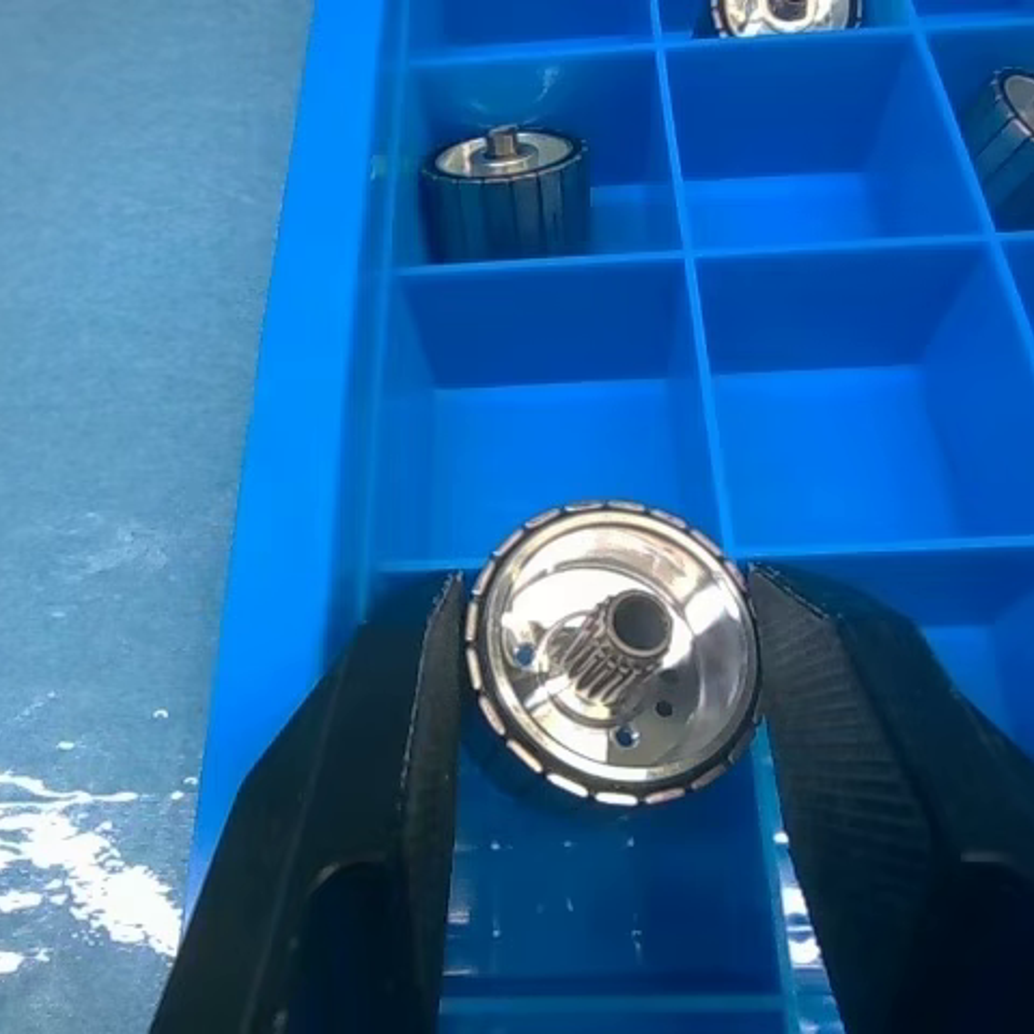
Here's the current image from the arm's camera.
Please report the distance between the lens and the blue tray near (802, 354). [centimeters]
The camera is 16.7 cm from the blue tray near (802, 354).
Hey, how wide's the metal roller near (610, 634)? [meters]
Approximately 0.036 m.
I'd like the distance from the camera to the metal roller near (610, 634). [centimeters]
Looks like 10.2 cm.
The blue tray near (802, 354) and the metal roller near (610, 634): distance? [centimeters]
I'd say 9.2 cm.
